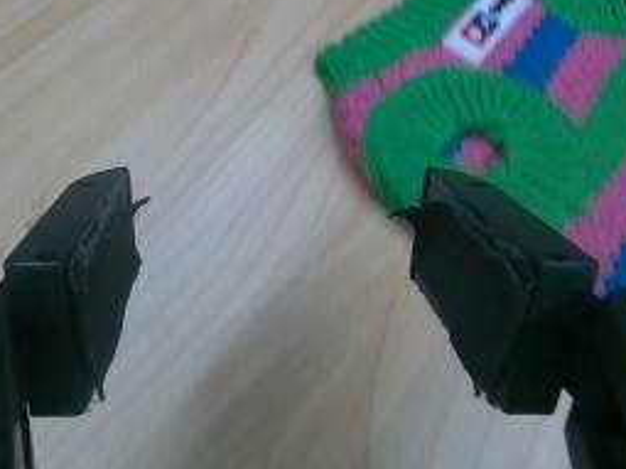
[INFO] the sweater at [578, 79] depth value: 7 inches
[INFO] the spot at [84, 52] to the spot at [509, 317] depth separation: 4 inches
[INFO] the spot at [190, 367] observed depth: 5 inches
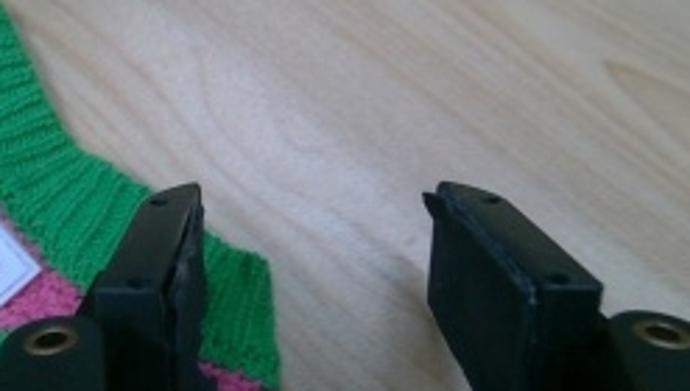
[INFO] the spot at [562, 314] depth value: 3 inches
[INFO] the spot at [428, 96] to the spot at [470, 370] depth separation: 2 inches
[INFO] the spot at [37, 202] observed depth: 4 inches
